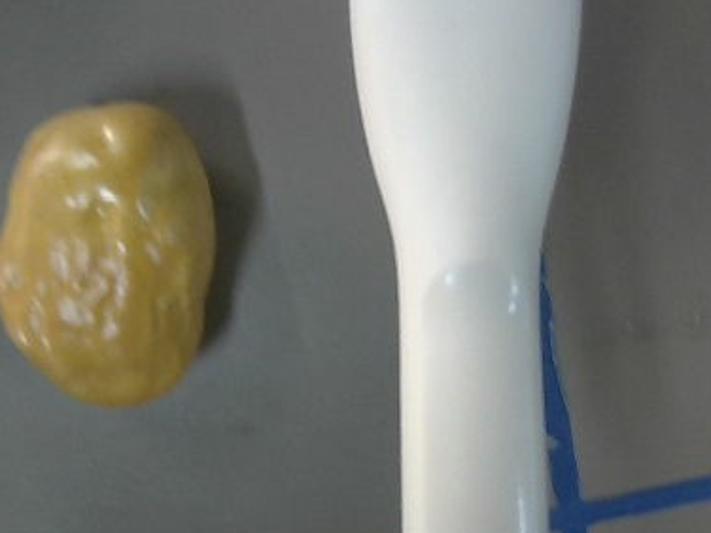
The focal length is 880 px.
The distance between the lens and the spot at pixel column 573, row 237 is 29.1 cm.
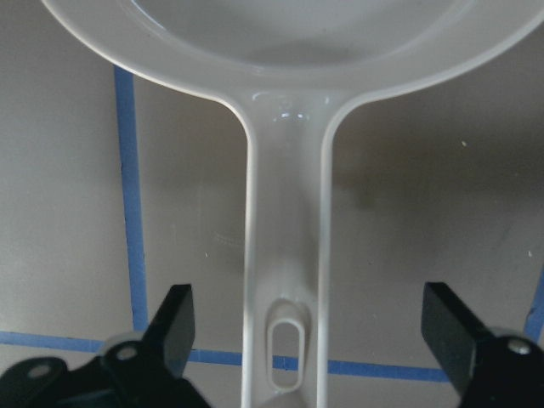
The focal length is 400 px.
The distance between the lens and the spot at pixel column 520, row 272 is 22.3 cm.
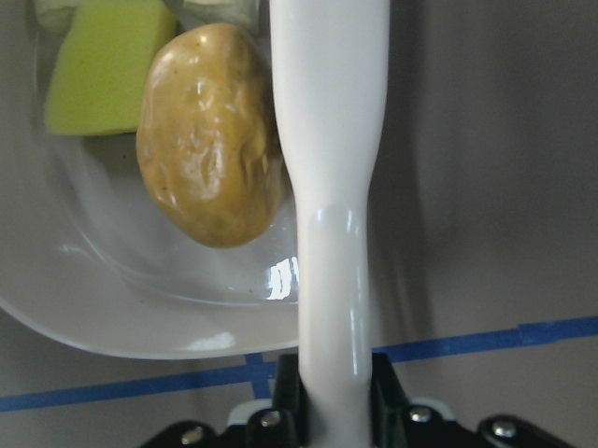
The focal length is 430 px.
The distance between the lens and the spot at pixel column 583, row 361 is 20.9 cm.
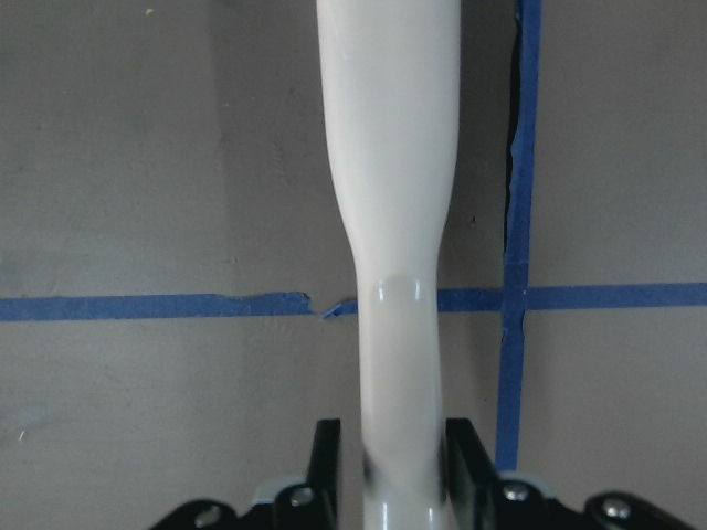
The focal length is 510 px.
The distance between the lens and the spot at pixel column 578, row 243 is 20.2 cm.
